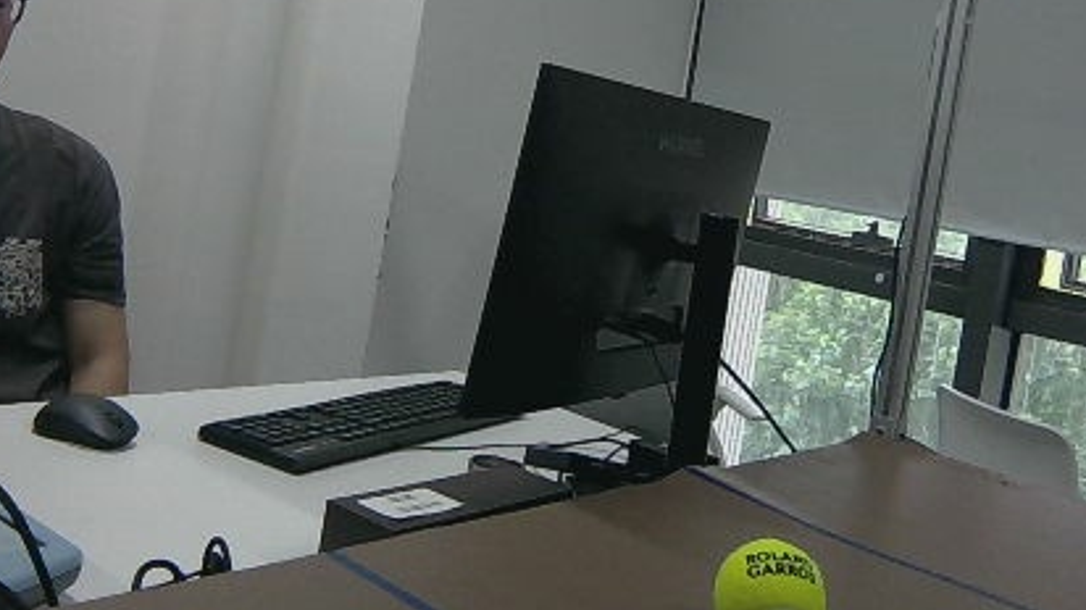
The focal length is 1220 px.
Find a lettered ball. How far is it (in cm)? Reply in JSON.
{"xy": [766, 595], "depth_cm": 72.2}
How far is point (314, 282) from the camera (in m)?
2.544
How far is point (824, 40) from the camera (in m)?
2.965
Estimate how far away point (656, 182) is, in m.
1.248
